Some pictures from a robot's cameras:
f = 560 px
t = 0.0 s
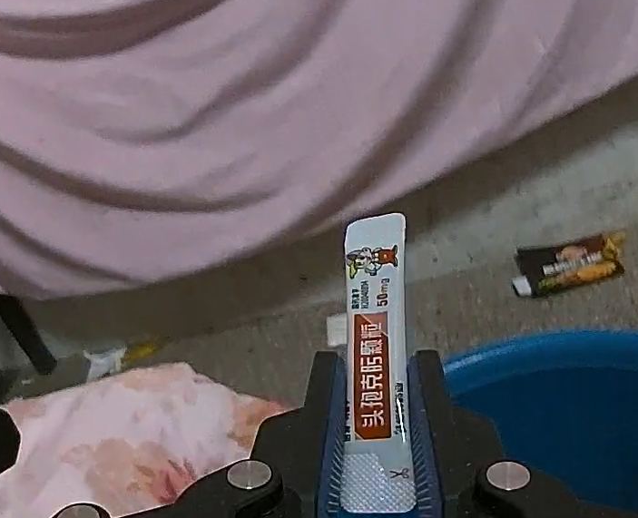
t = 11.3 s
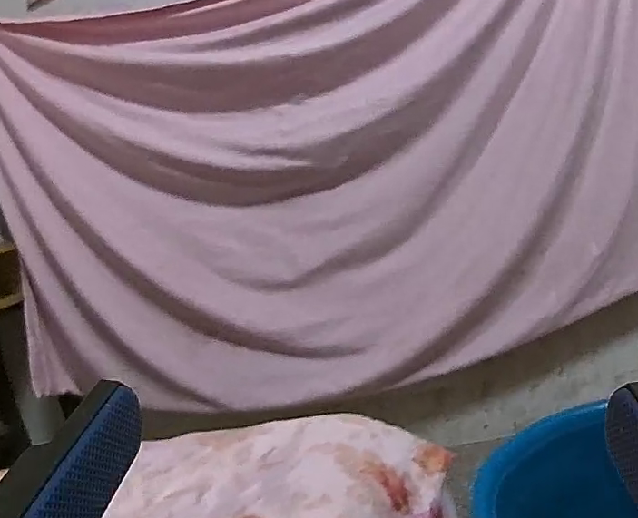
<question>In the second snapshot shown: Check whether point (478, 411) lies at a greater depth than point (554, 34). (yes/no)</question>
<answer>yes</answer>
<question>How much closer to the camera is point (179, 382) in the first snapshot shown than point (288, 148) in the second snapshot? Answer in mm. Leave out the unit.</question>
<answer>817</answer>
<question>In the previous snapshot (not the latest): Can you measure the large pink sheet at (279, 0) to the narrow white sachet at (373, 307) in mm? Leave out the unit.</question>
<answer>871</answer>
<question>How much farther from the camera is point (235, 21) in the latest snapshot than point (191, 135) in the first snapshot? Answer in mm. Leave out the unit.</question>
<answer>165</answer>
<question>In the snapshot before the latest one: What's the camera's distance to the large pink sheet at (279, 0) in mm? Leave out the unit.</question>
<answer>879</answer>
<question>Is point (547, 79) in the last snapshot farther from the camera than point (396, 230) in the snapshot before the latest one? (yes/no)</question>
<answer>yes</answer>
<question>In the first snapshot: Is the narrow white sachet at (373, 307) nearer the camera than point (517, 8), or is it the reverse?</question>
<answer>narrow white sachet at (373, 307)</answer>
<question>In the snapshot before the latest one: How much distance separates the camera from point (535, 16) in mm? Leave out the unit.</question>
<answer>809</answer>
